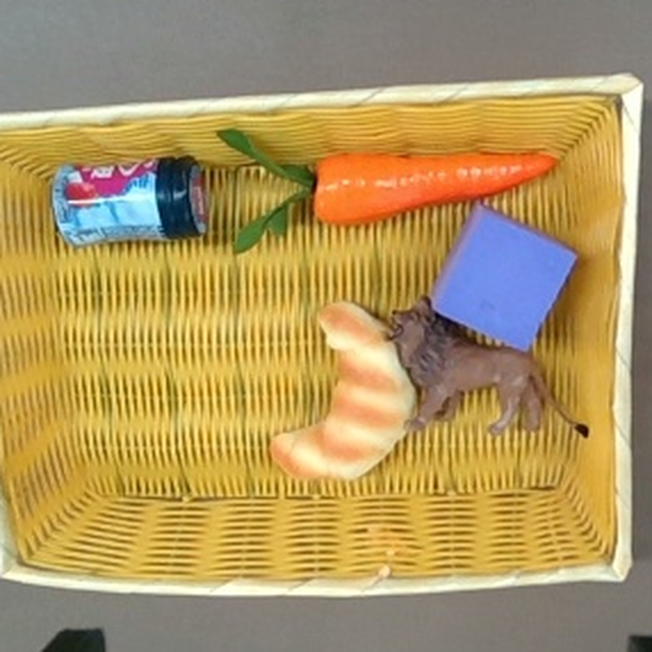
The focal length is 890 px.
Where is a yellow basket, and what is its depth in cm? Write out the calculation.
Pixel: (137, 370)
Edges: (284, 96), (311, 592)
Size in pixels = sqrt((311 - 284)^2 + (592 - 96)^2) = 497 px
True size: about 28.7 cm
Depth = focal length * true size / size in pixels = 890 * 28.7 / 497 = 51.4 cm
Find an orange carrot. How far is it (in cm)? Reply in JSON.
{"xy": [361, 188], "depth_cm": 50.6}
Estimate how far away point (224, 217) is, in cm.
54.5
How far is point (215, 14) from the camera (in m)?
0.521
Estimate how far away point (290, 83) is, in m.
0.529
